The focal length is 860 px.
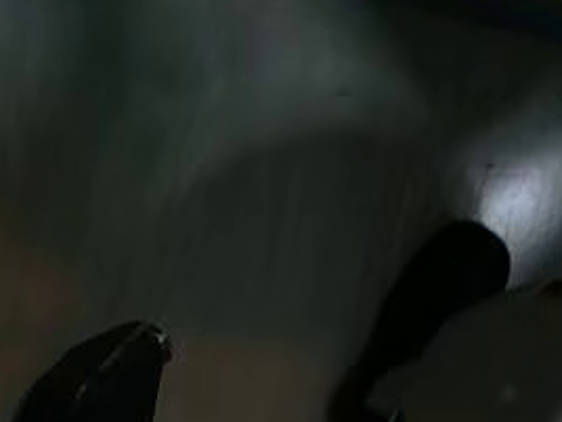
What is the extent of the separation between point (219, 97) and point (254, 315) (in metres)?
0.154

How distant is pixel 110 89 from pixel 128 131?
30mm

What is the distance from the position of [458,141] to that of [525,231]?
0.254 feet

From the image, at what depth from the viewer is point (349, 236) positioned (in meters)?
0.596

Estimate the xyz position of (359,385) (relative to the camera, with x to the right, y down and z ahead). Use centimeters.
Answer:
(5.6, 12.3, 59.9)

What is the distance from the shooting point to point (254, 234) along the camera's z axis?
0.601 metres

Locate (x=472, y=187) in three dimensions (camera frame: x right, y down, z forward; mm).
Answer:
(132, -16, 581)

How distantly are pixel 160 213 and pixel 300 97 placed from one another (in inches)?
4.93

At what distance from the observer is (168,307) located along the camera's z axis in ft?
2.005

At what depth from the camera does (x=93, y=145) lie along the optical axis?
0.604 metres

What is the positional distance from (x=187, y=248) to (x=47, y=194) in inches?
4.10

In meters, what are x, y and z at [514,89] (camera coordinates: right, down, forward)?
(0.158, -0.082, 0.571)

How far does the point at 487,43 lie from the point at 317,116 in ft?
0.409

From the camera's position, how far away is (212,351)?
2.021 feet

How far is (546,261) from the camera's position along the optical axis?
57.5 centimetres

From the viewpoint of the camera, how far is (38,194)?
0.612 m

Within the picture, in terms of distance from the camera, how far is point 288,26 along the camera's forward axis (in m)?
0.590

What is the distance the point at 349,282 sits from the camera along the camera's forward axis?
1.964ft
